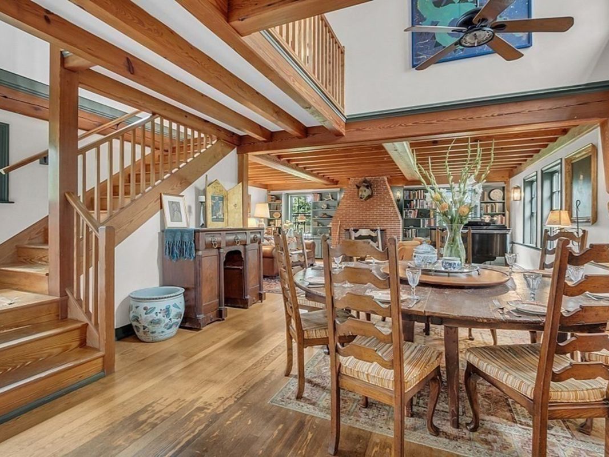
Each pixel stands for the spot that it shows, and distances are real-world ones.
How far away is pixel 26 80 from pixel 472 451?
483 centimetres

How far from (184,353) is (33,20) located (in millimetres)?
2527

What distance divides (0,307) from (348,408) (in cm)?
250

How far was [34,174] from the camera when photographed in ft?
10.9

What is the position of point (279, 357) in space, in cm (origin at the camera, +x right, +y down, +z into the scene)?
(-21, 109, 267)

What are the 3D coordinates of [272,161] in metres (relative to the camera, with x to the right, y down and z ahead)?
(-0.58, -1.23, 5.76)

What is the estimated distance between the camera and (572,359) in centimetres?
202

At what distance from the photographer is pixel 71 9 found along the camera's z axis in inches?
75.0

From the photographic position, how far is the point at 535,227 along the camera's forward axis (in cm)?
605

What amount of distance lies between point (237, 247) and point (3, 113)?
264 cm

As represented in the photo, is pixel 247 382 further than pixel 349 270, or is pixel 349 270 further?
pixel 247 382

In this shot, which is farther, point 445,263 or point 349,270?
point 445,263

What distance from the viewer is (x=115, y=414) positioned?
187 centimetres

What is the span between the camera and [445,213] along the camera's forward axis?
2.44m

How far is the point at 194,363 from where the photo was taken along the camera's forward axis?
255 cm

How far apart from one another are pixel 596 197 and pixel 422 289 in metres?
3.24

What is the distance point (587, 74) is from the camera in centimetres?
311

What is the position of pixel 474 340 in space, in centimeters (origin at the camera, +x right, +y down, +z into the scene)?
(162, 107, 302)

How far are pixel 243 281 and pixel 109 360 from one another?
197 centimetres

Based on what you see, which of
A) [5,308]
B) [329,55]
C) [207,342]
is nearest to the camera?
[5,308]

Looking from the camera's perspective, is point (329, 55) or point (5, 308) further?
point (329, 55)

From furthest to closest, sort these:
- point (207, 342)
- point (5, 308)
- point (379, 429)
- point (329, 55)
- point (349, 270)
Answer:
1. point (329, 55)
2. point (207, 342)
3. point (5, 308)
4. point (379, 429)
5. point (349, 270)

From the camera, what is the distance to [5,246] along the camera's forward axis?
3.09 metres
